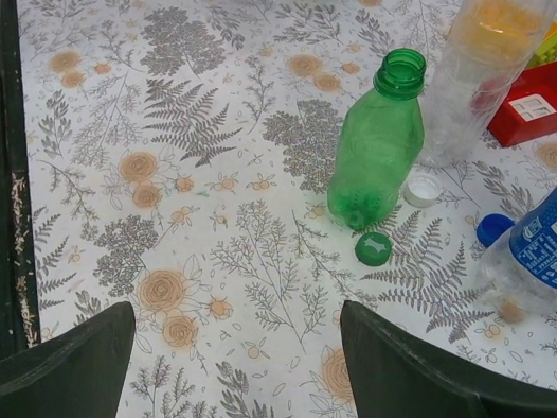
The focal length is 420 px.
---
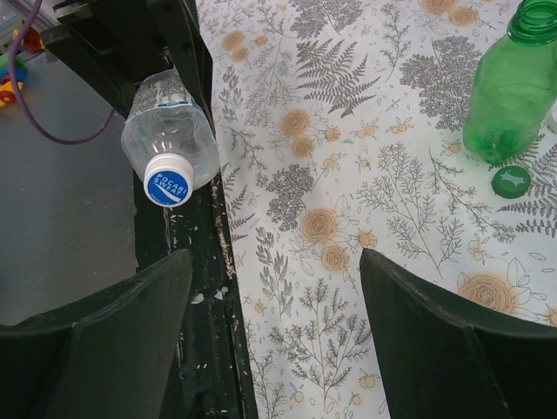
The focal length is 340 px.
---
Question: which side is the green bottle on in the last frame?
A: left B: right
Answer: B

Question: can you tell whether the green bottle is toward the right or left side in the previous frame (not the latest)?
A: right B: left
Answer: A

